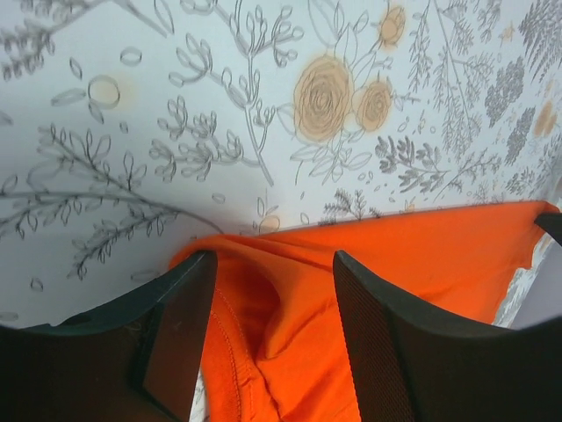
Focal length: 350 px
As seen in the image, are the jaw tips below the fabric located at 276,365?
no
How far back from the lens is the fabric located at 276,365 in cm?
20 centimeters
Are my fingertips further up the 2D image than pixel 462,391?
yes
